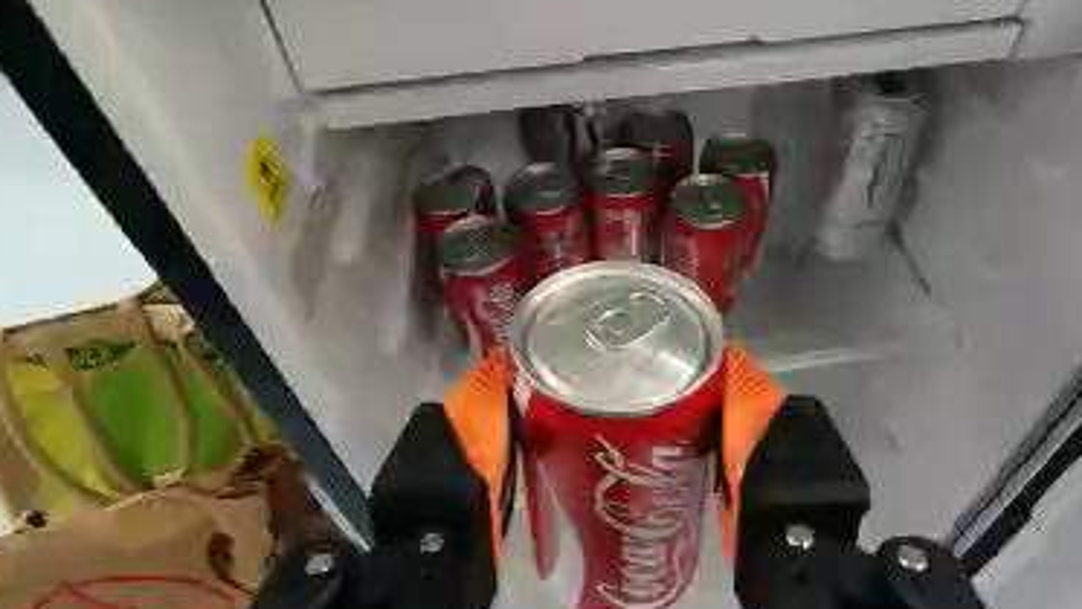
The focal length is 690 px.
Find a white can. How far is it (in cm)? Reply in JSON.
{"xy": [883, 108], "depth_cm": 46.3}
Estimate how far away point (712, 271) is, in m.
0.487
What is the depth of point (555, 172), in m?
0.503
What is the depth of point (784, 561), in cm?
12.3
